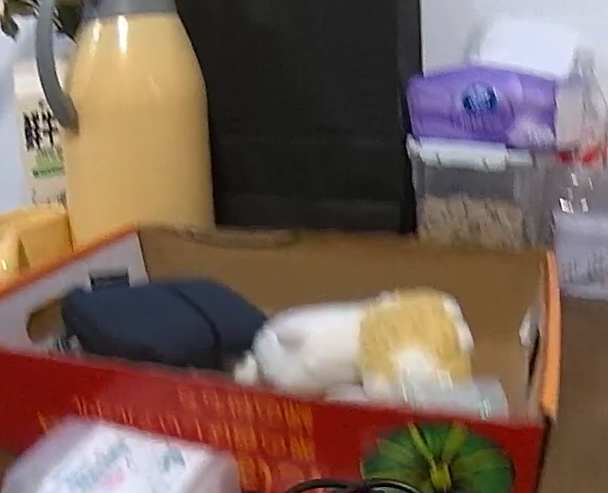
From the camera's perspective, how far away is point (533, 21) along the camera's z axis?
22.21 inches

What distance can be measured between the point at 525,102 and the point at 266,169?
26.7 centimetres

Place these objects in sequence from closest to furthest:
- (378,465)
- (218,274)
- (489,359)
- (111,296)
(378,465), (111,296), (489,359), (218,274)

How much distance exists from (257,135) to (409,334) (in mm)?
387

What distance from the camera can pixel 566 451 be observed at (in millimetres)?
297

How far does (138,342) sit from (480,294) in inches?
9.38

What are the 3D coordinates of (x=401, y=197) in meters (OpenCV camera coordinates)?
(0.092, -0.048, 0.593)

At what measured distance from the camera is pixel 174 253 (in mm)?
507

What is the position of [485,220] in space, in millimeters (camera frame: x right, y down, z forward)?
(160, -26, 545)

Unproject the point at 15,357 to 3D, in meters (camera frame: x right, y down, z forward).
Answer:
(-0.141, 0.049, 0.282)

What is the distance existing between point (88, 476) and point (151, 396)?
4.5 cm

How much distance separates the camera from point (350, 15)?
0.566 metres

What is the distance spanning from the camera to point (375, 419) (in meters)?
0.222

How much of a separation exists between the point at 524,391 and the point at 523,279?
0.297 ft

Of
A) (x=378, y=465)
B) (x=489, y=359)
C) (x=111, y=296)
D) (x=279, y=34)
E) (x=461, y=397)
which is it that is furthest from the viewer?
(x=279, y=34)

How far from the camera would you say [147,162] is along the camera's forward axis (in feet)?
1.757

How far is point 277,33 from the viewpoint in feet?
1.986

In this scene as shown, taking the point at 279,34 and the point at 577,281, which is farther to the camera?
the point at 279,34

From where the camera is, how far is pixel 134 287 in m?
0.360

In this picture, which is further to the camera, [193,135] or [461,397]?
[193,135]

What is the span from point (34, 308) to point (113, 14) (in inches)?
10.69

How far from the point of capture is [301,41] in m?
0.596

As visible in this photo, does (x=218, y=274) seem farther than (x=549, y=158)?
No
